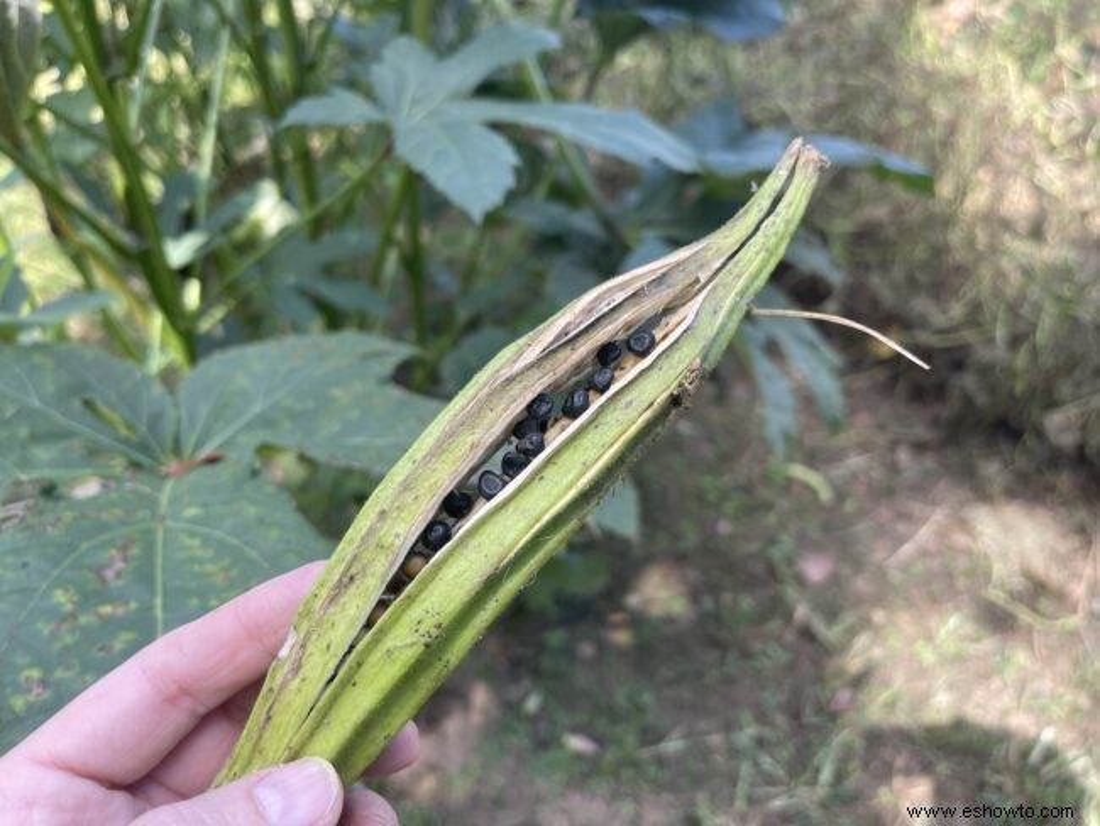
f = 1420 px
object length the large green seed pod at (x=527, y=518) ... 17.1 centimetres
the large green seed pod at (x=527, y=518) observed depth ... 27.3 centimetres
